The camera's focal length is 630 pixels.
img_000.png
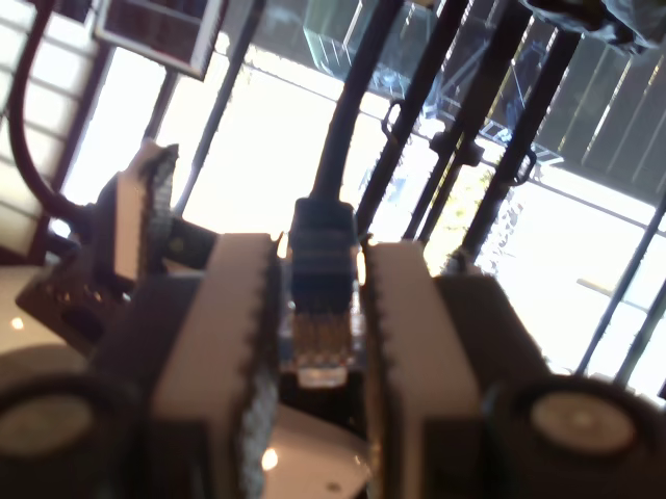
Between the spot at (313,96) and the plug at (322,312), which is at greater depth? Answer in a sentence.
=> That would be the spot at (313,96).
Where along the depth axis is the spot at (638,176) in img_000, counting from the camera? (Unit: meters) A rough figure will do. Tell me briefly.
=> Around 3.0 metres.
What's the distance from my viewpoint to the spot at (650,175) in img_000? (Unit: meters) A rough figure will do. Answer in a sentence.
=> The depth is 3.0 metres.
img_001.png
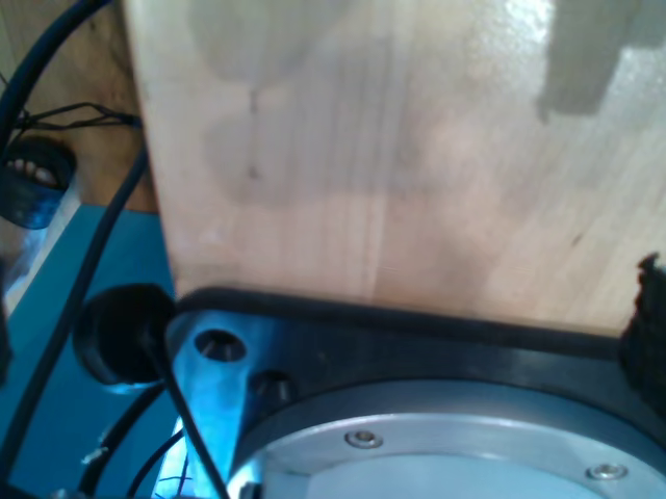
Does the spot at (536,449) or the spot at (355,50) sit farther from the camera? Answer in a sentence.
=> That's the spot at (536,449).
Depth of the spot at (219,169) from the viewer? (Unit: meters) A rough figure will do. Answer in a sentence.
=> I'd estimate 0.1 metres.
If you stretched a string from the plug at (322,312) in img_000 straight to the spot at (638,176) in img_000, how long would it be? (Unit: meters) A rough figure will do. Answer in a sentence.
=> That's roughly 3.3 metres.
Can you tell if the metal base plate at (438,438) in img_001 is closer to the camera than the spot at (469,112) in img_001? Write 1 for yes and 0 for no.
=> 0
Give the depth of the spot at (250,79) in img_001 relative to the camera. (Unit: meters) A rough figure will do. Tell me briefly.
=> Maybe 0.1 metres.
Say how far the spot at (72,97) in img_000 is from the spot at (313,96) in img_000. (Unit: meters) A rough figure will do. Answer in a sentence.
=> I get 1.1 metres.
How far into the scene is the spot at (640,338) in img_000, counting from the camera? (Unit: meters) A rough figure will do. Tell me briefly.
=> Estimated at 3.3 metres.
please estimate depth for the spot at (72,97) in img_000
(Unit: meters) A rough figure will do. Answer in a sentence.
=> It's roughly 2.7 metres from the lens.
